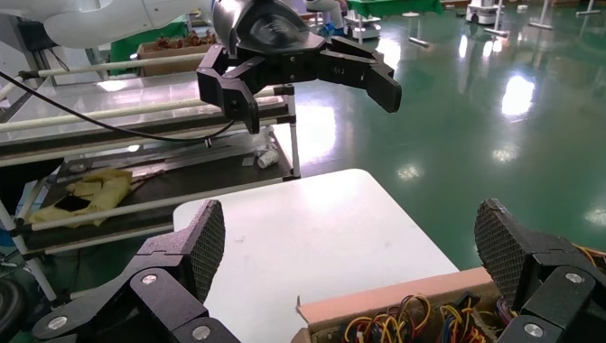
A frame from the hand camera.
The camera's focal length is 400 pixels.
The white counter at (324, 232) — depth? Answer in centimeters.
About 93.4 centimeters.

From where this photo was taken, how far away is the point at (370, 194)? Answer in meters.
About 1.064 meters.

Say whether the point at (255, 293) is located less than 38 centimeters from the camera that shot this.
No.

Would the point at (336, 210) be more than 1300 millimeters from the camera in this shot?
No.

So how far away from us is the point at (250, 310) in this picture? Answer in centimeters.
About 74.2 centimeters.

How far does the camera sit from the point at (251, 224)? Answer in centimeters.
About 98.2 centimeters.

